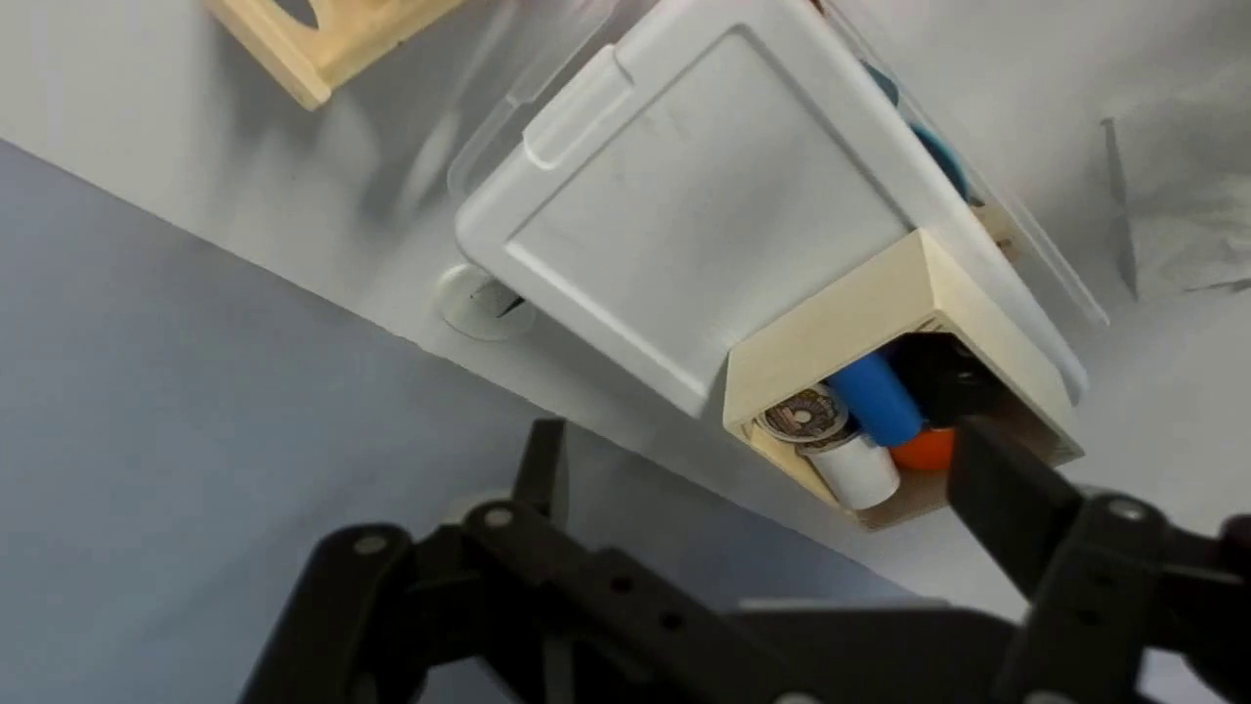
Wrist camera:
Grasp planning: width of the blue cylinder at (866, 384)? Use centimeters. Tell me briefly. The estimated width of the blue cylinder at (866, 384) is 2.8 centimeters.
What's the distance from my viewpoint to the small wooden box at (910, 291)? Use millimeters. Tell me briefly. The estimated depth of the small wooden box at (910, 291) from the camera is 329 millimeters.
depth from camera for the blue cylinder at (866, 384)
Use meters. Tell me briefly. In this image, the depth of the blue cylinder at (866, 384) is roughly 0.354 meters.
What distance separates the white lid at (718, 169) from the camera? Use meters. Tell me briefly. From the viewpoint of this photo, the white lid at (718, 169) is 0.343 meters away.
